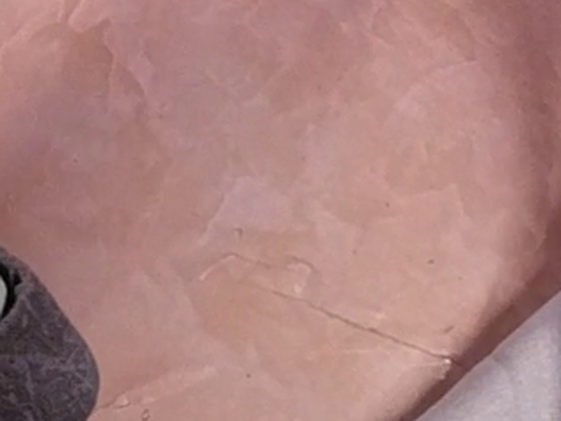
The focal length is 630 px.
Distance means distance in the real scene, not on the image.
Distance (pixel (412, 178), pixel (208, 260)) ... 0.051 m.
camera proximity pixel (208, 260) vs pixel (490, 52) ... Pixel (208, 260).
pixel (118, 63) camera range ... 0.144 m.
depth of pixel (540, 199) ... 0.146 m.
pixel (412, 178) observed depth ... 0.142 m.
